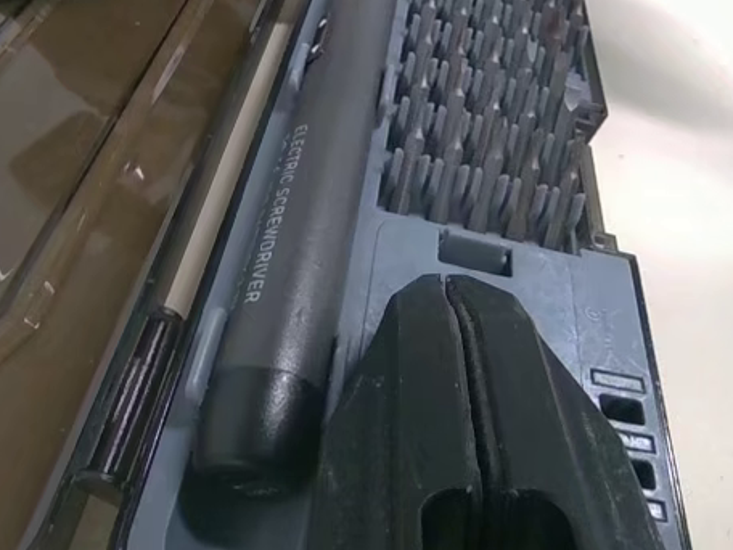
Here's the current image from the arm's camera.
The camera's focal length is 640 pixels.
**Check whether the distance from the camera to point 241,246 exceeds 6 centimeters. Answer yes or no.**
Yes

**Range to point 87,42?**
6 inches, roughly.

